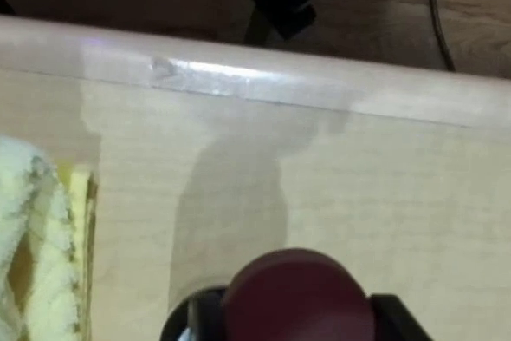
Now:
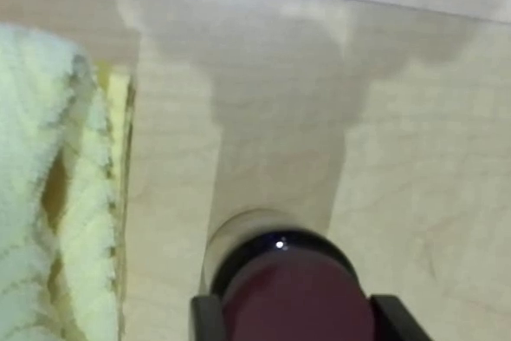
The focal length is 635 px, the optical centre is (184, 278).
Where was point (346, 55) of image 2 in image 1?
[282, 150]
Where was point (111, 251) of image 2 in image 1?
[75, 327]
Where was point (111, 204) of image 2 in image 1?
[74, 284]
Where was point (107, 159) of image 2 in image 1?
[69, 244]
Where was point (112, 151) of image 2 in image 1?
[73, 237]
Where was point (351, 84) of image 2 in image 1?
[288, 175]
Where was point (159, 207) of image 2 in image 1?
[121, 287]
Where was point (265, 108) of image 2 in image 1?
[213, 197]
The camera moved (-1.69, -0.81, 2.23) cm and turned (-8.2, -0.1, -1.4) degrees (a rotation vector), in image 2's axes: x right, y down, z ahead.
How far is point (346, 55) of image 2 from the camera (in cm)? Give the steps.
Match in image 1: (282, 150)
Lens distortion: small
With the camera's turn undone = (282, 150) rotated by (8.2, 0.1, 1.4) degrees = (291, 54)
Parallax in x = 291 - 346 = -55 px
Pixels from centre = 291 - 184 = 107 px
Depth = (focal length × move right - pixels from centre × move ahead) / parallax = (635 × (-1.69) - 107 × 2.23) / (-55) = (-1073.15 - 238.61) / (-55) = -1311.76 / (-55) = 23.9 cm
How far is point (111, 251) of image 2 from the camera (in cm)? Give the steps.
Match in image 1: (75, 327)
Lens distortion: small
With the camera's turn undone = (75, 327) rotated by (8.2, 0.1, 1.4) degrees = (76, 233)
Parallax in x = 76 - 111 = -35 px
Pixels from centre = 76 - 184 = -108 px
Depth = (focal length × move right - pixels from centre × move ahead) / parallax = (635 × (-1.69) - (-108) × 2.23) / (-35) = (-1073.15 - (-240.84)) / (-35) = -832.31 / (-35) = 23.8 cm
